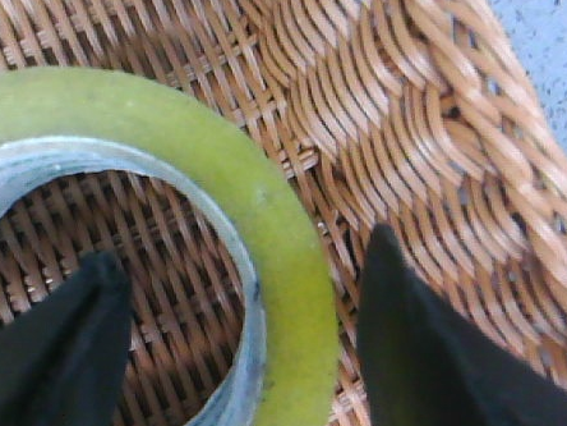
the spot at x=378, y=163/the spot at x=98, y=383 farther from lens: The spot at x=378, y=163
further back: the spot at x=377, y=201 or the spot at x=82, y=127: The spot at x=377, y=201
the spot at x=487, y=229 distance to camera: 14.2 centimeters
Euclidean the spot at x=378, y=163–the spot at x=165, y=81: 6.6 centimeters
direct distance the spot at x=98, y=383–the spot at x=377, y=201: 8.9 centimeters
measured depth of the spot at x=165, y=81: 17.7 centimeters
